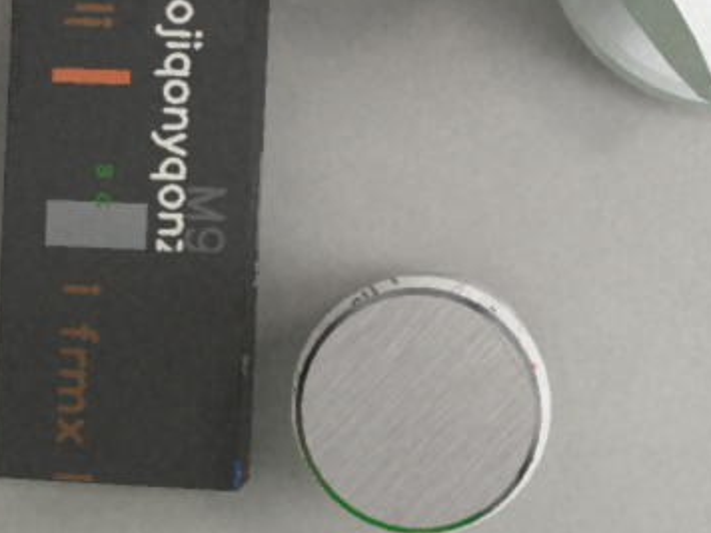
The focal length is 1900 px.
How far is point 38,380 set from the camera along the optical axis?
627 millimetres

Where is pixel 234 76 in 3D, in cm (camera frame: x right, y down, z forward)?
(-4.0, -6.2, 62.2)

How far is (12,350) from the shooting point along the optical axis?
2.060ft

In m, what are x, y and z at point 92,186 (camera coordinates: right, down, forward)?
(-0.087, -0.026, 0.626)

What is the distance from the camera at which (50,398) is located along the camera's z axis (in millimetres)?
627

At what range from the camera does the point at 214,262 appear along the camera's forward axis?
2.044 ft

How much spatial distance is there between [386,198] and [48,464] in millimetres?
145

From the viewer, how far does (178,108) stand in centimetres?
62.3

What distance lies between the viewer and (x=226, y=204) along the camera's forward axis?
623 millimetres

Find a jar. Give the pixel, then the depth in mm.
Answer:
[422,404], 506 mm

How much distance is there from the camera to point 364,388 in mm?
507

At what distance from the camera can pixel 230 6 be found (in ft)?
2.04
